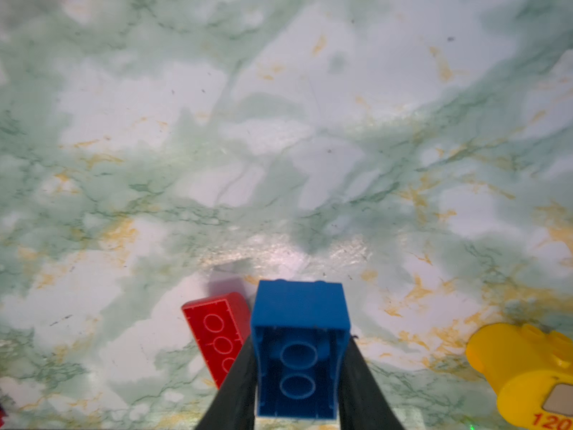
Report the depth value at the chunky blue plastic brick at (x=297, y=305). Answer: 80 mm
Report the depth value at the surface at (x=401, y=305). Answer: 151 mm
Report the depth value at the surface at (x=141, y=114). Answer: 140 mm
